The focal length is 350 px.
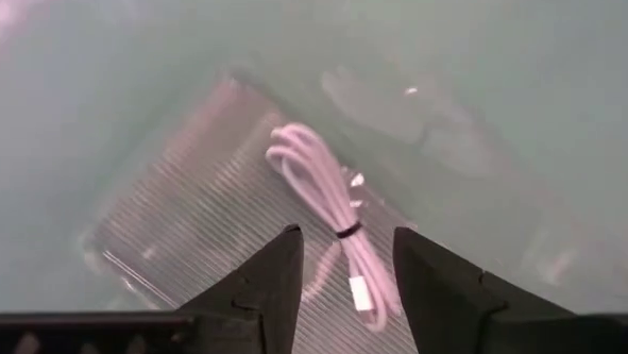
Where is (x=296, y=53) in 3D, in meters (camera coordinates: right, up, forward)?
(-0.009, 0.064, 0.179)

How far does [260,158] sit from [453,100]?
10.9cm

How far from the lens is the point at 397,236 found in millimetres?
100

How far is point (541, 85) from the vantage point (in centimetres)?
19.2

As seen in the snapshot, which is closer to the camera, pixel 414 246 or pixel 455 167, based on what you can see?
pixel 414 246

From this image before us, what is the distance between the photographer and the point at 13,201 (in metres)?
0.17

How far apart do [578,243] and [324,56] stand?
0.603ft

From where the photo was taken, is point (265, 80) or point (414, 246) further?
point (265, 80)

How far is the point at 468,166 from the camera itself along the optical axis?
7.50 inches

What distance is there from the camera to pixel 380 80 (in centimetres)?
18.3

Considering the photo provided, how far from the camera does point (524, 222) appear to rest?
0.641 ft

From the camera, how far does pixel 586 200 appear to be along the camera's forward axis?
0.20 meters

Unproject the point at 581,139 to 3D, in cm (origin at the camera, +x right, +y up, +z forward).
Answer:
(15.6, 2.2, 19.6)

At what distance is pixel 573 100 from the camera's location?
0.637ft

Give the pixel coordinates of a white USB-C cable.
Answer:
[332,203]

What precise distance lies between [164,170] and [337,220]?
91 mm

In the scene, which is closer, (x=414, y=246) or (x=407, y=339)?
(x=414, y=246)

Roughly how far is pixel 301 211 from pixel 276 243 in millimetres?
91
